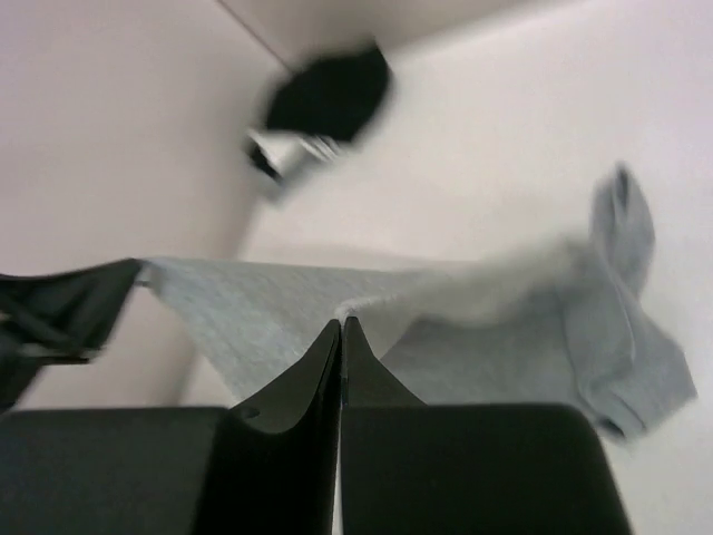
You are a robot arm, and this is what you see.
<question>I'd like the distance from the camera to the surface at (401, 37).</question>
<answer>73.9 centimetres.</answer>
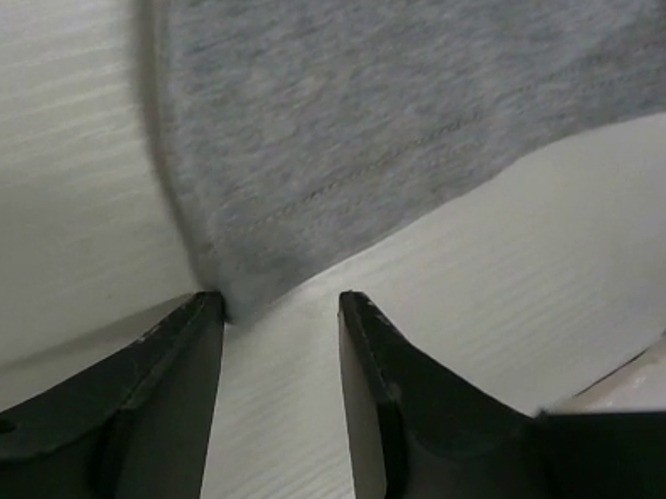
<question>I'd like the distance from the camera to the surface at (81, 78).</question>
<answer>12.7 centimetres.</answer>
